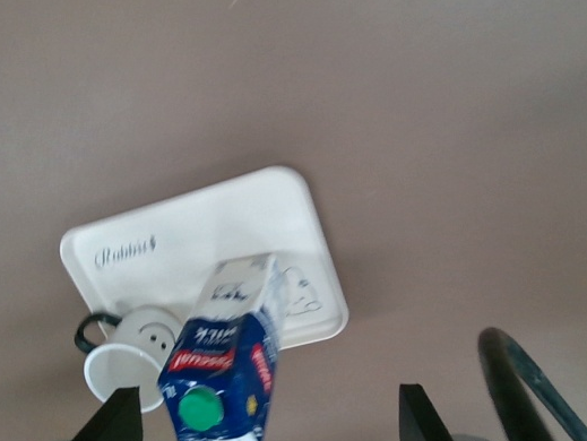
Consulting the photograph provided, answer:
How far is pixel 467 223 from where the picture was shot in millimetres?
472

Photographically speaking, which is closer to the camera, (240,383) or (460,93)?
(240,383)

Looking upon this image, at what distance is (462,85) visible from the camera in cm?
42.3

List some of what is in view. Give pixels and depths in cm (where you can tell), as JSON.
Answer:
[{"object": "milk", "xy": [217, 379], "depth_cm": 33.9}, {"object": "cup", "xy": [134, 355]}, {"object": "tray", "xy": [241, 219], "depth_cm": 49.4}, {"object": "black cable", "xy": [534, 412]}]

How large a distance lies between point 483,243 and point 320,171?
0.648ft

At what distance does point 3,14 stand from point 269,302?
39.2 centimetres

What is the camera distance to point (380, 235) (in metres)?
0.488

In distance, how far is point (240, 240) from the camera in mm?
504

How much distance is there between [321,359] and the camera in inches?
21.96

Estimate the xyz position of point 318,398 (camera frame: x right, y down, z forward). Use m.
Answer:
(0.034, 0.240, 0.582)

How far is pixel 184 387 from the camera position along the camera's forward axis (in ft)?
1.126

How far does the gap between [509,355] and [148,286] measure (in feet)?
1.575

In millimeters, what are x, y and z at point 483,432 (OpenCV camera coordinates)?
(257, 287, 576)

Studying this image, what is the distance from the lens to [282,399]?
23.18 inches

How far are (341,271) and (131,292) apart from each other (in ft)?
0.853

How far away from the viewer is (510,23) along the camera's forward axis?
400 mm

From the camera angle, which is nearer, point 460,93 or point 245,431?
point 245,431

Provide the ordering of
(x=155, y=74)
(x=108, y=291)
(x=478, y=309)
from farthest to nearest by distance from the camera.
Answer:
(x=108, y=291)
(x=478, y=309)
(x=155, y=74)
